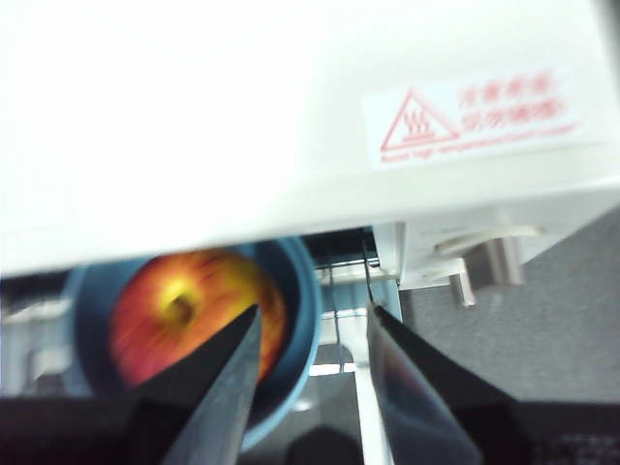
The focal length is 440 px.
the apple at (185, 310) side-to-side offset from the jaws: left by 5.5 centimetres
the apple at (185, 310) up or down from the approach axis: down
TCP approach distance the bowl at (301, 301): 6.4 centimetres
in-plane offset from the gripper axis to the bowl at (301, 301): left by 0.7 centimetres / down by 3.3 centimetres
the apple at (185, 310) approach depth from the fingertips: 4.4 centimetres
